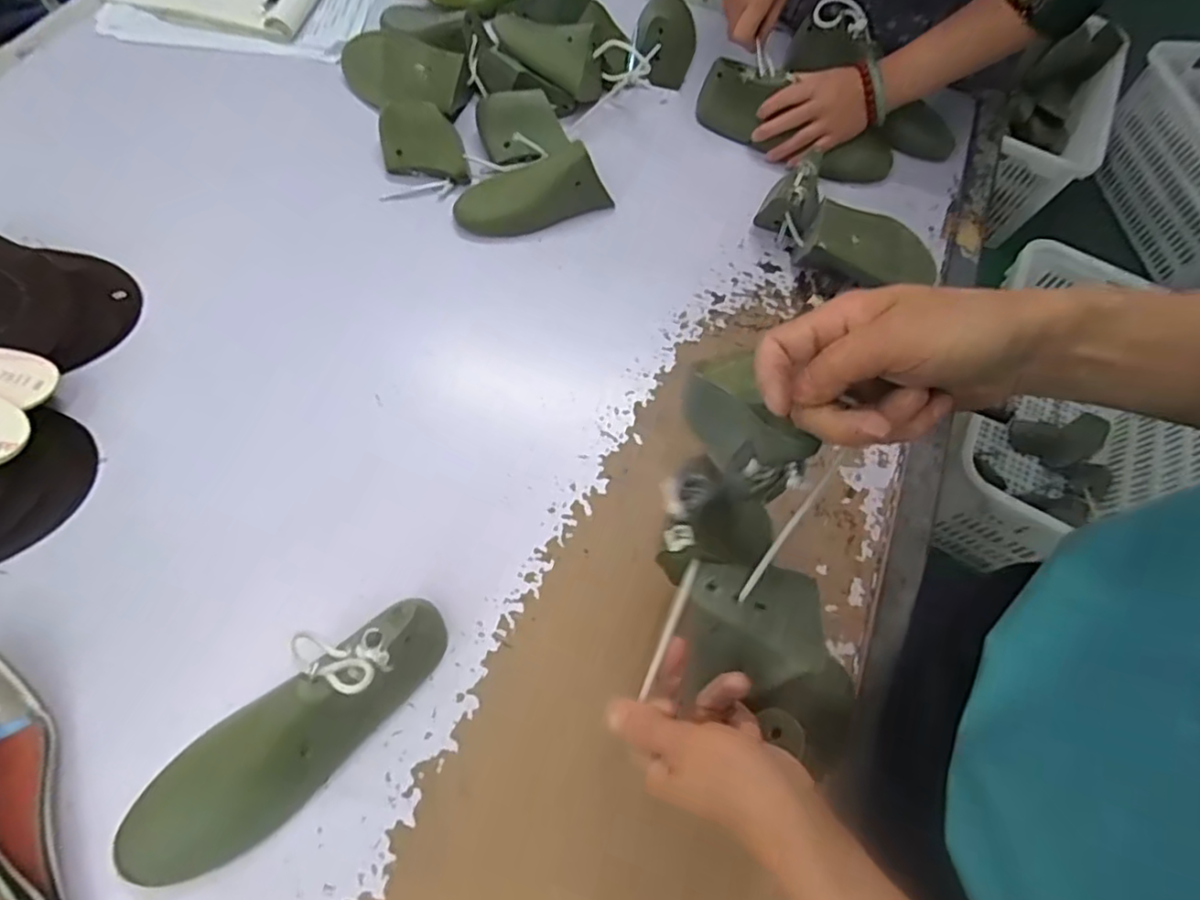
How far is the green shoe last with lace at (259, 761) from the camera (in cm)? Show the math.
Edges: (134, 885), (422, 599)
True span: about 28.7 cm
Span in the image = sqrt((422 - 134)^2 + (885 - 599)^2) = 406 px
Focal length: about 640 px
Depth = focal length * true span / span in the image = 640 * 28.7 / 406 = 45.2 cm
